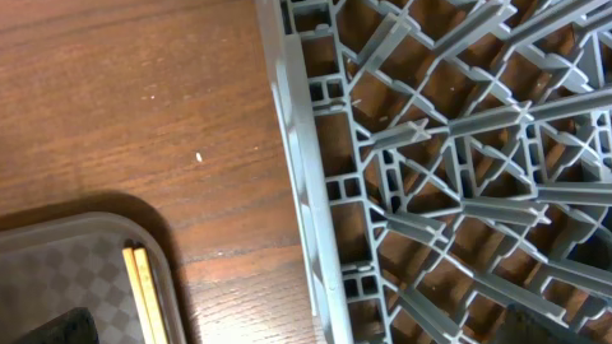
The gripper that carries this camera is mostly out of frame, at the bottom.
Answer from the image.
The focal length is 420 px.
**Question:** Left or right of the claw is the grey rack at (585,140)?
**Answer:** I'm going with right.

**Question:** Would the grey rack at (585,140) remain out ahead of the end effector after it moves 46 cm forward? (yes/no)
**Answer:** No.

